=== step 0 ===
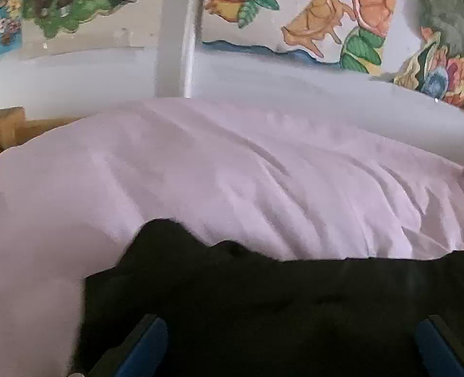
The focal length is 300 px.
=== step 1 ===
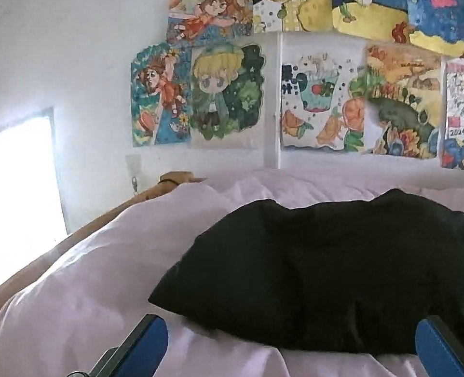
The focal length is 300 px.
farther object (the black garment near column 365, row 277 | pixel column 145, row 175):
pixel column 145, row 175
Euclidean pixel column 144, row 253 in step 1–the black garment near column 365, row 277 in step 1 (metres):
0.298
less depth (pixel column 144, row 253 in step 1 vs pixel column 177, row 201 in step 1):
pixel column 144, row 253 in step 1
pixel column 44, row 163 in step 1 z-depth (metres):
1.209
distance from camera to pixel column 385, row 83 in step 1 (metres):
0.793
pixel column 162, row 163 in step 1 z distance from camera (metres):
1.054
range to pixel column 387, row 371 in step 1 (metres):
0.184
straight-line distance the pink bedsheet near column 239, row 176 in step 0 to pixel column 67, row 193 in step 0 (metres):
0.139
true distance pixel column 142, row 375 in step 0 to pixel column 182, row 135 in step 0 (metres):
0.223
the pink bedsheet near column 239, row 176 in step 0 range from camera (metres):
0.245
